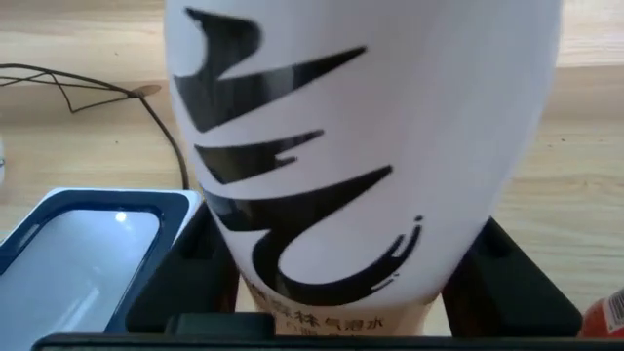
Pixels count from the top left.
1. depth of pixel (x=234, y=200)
Pixel (x=234, y=200) sits about 6.5 cm away.
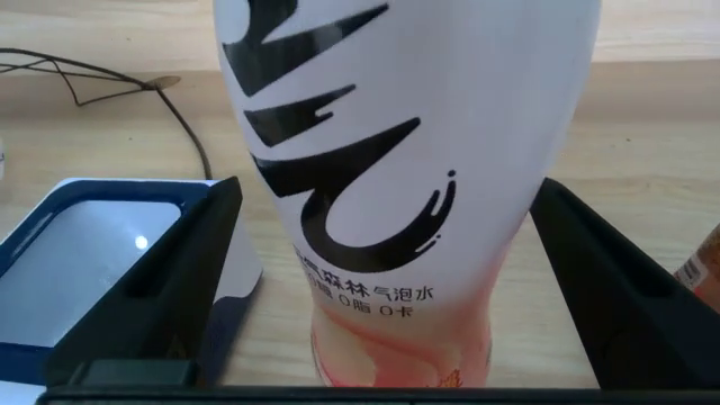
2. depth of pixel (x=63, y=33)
Pixel (x=63, y=33) sits about 48.7 cm away.
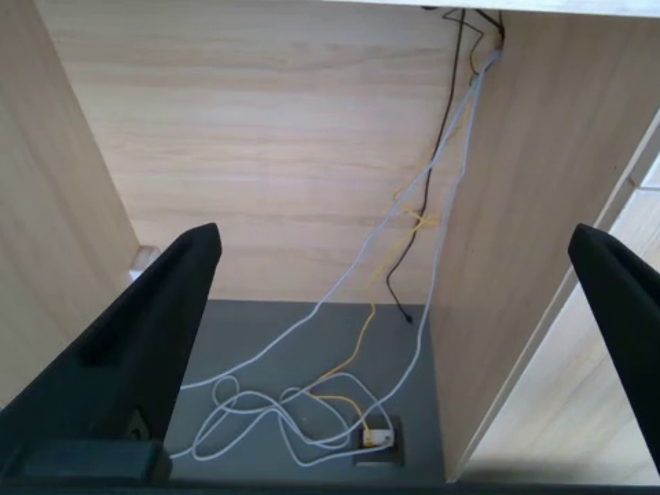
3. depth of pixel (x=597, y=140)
Pixel (x=597, y=140) sits about 42.0 cm away.
